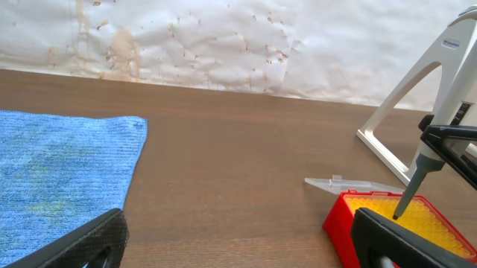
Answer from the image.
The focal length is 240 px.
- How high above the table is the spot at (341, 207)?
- Roughly 5.0 cm
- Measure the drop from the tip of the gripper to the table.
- Roughly 16.7 cm
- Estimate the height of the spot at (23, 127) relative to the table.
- Roughly 0.0 cm
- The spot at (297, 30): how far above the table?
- Roughly 16.6 cm
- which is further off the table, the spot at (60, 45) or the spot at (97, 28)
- The spot at (97, 28)
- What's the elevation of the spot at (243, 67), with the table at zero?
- Roughly 6.2 cm
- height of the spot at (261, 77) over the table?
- Roughly 4.5 cm
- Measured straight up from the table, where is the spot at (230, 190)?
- Roughly 0.0 cm
